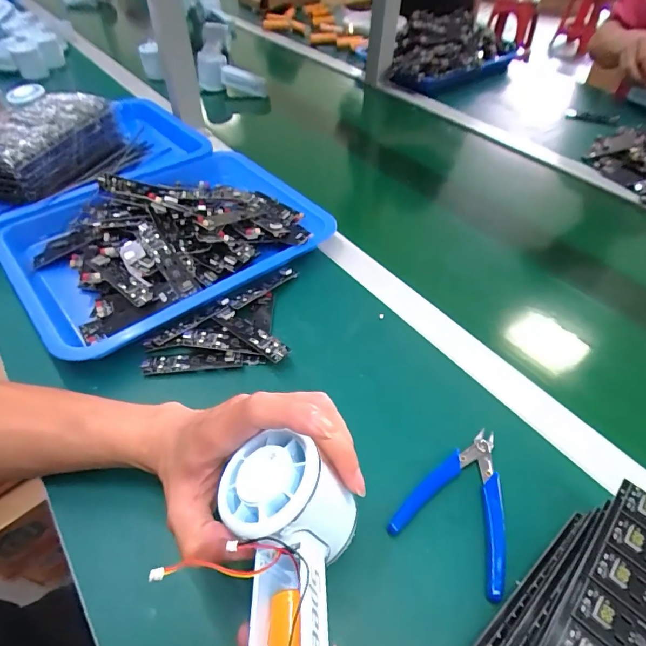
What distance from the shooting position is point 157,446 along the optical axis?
0.902 feet

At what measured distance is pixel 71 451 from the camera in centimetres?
29.4

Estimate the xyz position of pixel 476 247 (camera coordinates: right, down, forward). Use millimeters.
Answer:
(547, -271, 1486)

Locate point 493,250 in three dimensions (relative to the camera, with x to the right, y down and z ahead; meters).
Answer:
(0.600, -0.255, 1.460)

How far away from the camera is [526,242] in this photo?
1.317 m

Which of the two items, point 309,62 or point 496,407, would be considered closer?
point 496,407

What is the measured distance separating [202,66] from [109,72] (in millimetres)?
281

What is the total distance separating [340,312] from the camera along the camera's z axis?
0.445 metres

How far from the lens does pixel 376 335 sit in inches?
16.93

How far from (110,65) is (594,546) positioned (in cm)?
131.0

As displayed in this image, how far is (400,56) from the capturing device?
88.9 centimetres

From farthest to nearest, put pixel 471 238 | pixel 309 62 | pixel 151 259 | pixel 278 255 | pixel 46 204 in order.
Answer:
1. pixel 471 238
2. pixel 309 62
3. pixel 46 204
4. pixel 278 255
5. pixel 151 259

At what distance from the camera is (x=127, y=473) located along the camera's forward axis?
0.322m

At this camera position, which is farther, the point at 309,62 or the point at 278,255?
the point at 309,62

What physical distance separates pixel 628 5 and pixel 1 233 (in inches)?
46.28

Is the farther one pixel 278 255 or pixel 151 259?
pixel 278 255

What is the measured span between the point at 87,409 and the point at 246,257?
0.735 feet

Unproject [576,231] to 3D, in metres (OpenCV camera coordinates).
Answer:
(0.686, -0.247, 1.127)

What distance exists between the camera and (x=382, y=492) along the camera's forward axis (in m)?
0.329

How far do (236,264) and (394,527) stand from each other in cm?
30.0

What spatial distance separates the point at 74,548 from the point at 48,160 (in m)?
0.484

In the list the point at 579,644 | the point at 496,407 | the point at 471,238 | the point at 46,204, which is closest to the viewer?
the point at 579,644

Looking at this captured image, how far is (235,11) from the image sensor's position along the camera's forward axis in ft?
5.416
